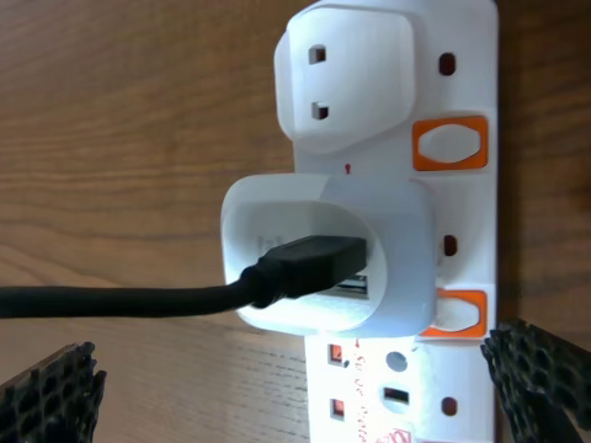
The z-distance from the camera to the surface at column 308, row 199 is 10.9 cm.
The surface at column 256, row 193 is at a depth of 11.9 cm.
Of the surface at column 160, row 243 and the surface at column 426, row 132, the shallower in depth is the surface at column 426, row 132.
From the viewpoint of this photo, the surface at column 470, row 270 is 13.0 cm away.
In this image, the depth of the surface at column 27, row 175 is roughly 27.4 cm.
